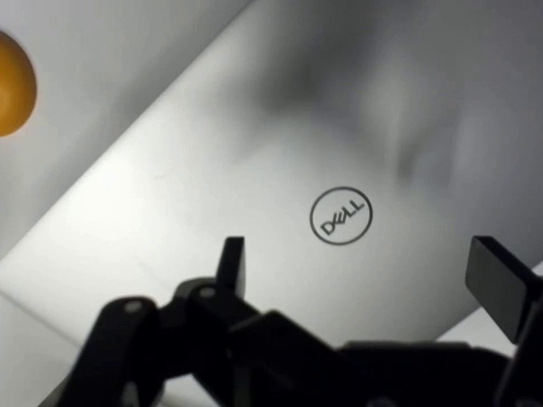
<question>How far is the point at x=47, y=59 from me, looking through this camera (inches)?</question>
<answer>10.5 in</answer>
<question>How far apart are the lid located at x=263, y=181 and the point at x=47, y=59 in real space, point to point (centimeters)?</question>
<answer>15.7 cm</answer>
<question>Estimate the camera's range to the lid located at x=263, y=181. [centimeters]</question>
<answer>25.8 cm</answer>
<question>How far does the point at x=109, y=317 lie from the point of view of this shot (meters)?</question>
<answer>0.104 m</answer>
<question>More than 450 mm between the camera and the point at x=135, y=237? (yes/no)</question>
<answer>no</answer>
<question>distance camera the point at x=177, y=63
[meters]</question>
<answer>0.260 m</answer>
